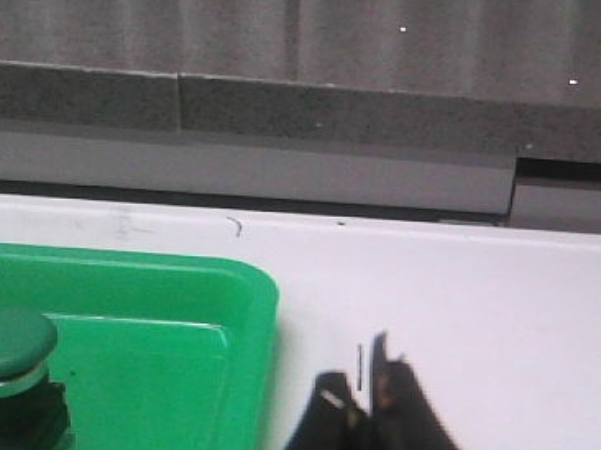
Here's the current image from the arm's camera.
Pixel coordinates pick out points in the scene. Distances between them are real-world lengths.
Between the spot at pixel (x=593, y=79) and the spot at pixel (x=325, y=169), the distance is 19.6 centimeters.
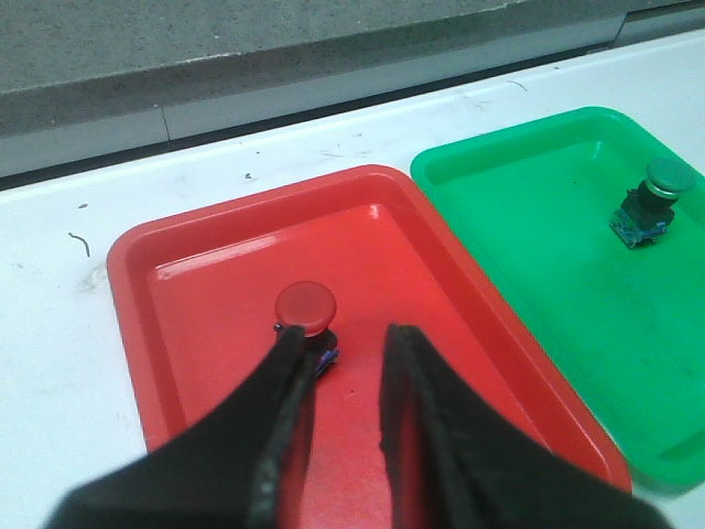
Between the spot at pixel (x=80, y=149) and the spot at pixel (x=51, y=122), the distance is 4.3 centimeters.
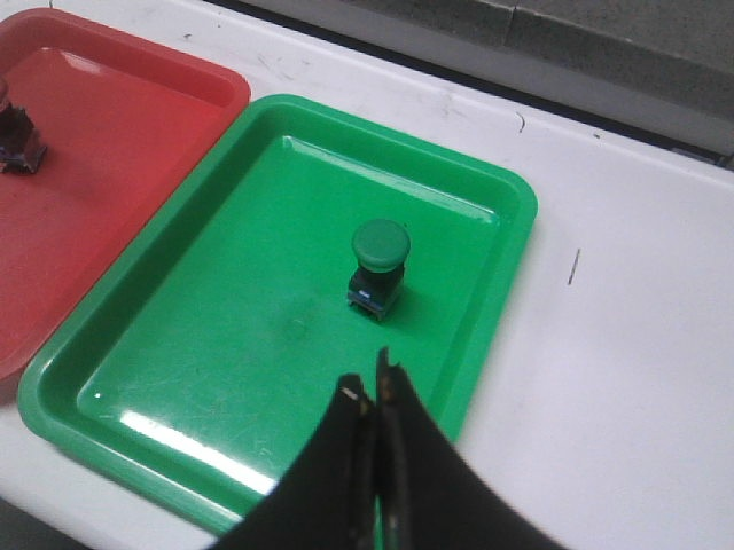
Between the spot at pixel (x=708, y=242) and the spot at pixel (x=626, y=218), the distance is 6.6 centimeters.
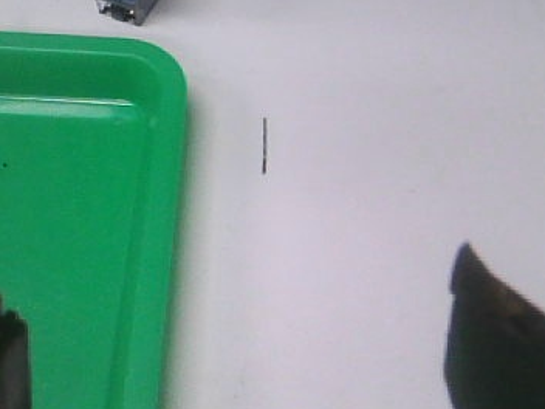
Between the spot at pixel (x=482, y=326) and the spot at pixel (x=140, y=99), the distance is 33.2 centimeters.
